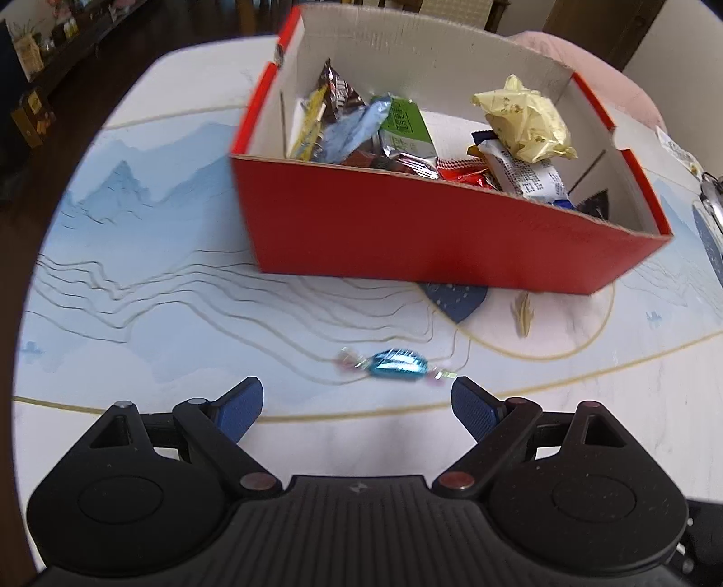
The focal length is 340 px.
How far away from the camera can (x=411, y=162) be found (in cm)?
23.8

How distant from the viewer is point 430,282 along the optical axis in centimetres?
23.9

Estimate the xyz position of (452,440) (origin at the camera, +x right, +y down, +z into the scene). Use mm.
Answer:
(61, 89, 198)

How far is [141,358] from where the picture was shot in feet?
0.629

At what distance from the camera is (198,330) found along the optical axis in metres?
0.205

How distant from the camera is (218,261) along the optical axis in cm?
22.5

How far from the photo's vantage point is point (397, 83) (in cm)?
28.6

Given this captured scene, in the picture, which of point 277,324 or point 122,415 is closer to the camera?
point 122,415

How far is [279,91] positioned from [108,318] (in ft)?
0.653

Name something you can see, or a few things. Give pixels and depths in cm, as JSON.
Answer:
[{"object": "blue foil candy", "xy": [397, 364], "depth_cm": 20.1}, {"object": "green carton", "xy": [404, 126], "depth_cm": 25.8}, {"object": "yellow crumpled bag", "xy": [527, 119], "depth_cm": 19.1}, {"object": "red box", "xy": [429, 235], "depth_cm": 17.5}]

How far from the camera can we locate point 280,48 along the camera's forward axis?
0.172 metres

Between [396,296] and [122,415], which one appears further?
[396,296]

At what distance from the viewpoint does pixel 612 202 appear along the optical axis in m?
0.216

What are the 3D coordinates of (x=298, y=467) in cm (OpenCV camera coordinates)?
(-3.5, 9.9, 18.1)

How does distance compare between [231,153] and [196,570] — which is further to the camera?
[231,153]

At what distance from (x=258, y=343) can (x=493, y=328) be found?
0.536 feet

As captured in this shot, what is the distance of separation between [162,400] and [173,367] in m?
0.023

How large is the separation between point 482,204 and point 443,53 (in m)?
0.219
